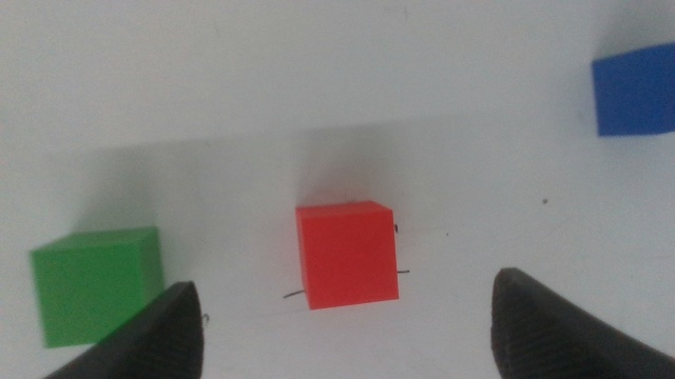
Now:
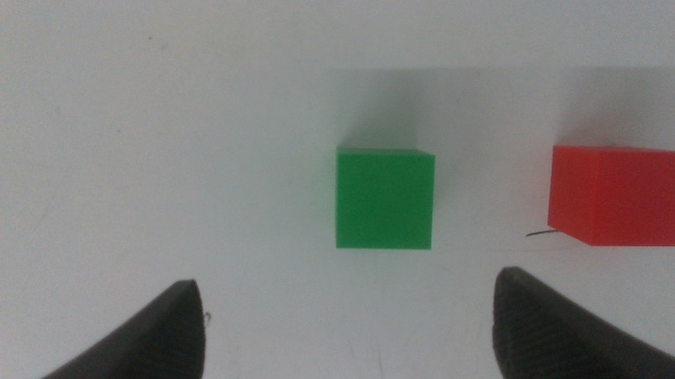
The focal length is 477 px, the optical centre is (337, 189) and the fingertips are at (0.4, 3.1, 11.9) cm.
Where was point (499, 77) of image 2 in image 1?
[229, 145]
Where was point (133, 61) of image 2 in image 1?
out of view
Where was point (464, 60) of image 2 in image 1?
[191, 132]
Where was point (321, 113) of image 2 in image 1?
[47, 199]
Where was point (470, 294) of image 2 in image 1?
[236, 364]
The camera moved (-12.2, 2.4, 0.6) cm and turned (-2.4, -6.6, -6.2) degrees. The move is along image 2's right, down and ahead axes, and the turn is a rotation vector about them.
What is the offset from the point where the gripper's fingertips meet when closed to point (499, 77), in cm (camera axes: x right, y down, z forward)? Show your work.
Same point in image 1: (229, 145)
Lens distortion: small
Without the rotation = (229, 145) rotated by (2.4, 6.6, 6.2) degrees = (291, 117)
Shift in x = 291 − 499 = -208 px
Pixels from centre = 291 − 337 = -46 px
Depth = (focal length × move right − pixels from centre × move ahead) / shift = (477 × (-12.2) − (-46) × 0.6) / (-208) = (-5819.4 − (-27.6)) / (-208) = -5791.8 / (-208) = 27.8 cm
Right of the camera = (x − centre x) × depth / focal length = (499 − 337) × 27.8 / 477 = 9.4 cm
Down from the camera = (y − centre y) × depth / focal length = (77 − 189) × 27.8 / 477 = -6.5 cm
Offset = (right, down, depth) − fingertips = (9.4, -6.5, 27.8) − (0.4, 3.1, 11.9) = (9.0, -9.6, 15.9) cm
Would closing now pinch that exact spot? no
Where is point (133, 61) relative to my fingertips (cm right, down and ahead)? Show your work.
Same point in image 1: out of view, so can't triangulate
Depth ≈ 27.4 cm
Right of the camera = (x − centre x) × depth / focal length = (133 − 337) × 27.4 / 477 = -11.7 cm
Down from the camera = (y − centre y) × depth / focal length = (61 − 189) × 27.4 / 477 = -7.4 cm
Offset = (right, down, depth) − fingertips = (-11.7, -7.4, 27.4) − (0.4, 3.1, 11.9) = (-12.1, -10.5, 15.5) cm
Would closing now pinch that exact spot? no
